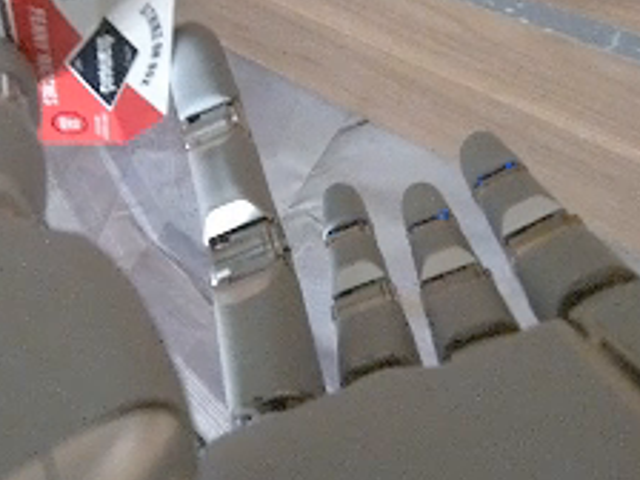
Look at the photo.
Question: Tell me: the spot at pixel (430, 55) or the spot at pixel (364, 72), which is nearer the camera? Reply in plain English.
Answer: The nearer one is the spot at pixel (430, 55).

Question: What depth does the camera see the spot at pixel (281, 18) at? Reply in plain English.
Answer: Estimated at 44.4 cm.

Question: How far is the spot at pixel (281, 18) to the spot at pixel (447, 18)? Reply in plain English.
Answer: That's roughly 17.8 cm.

